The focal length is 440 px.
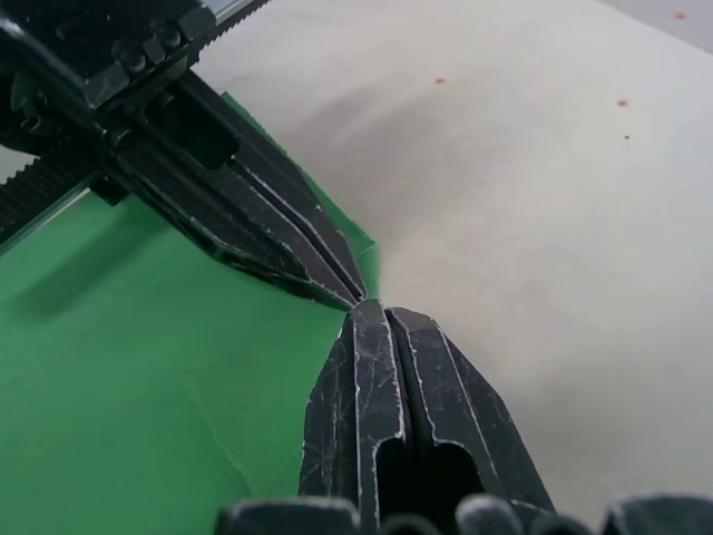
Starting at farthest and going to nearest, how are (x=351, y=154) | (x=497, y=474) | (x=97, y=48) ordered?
1. (x=351, y=154)
2. (x=97, y=48)
3. (x=497, y=474)

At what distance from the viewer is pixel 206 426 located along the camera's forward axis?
10.1cm

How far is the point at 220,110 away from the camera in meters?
0.109

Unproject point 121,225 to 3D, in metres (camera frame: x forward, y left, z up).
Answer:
(0.130, 0.070, 0.012)

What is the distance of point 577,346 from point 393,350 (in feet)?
0.263

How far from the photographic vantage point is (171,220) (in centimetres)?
11.2

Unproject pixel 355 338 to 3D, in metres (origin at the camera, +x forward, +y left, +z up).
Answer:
(0.077, 0.000, -0.013)

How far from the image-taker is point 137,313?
0.119m

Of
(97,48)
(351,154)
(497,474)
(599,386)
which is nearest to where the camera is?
(497,474)

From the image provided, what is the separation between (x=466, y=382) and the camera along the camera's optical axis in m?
0.069

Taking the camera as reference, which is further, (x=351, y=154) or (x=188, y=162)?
(x=351, y=154)

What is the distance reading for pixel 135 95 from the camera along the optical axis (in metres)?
0.096

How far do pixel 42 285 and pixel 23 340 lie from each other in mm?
16

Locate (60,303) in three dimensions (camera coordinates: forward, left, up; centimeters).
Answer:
(12.2, 8.4, -1.1)

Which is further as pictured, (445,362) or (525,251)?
(525,251)

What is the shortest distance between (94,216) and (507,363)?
13.0cm

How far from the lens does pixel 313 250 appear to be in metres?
0.112

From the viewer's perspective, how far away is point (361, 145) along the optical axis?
0.173 m

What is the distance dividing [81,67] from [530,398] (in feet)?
0.435

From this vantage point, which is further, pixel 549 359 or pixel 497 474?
pixel 549 359

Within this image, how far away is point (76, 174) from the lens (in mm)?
112

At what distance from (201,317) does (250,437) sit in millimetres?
37

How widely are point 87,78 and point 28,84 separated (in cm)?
2.1
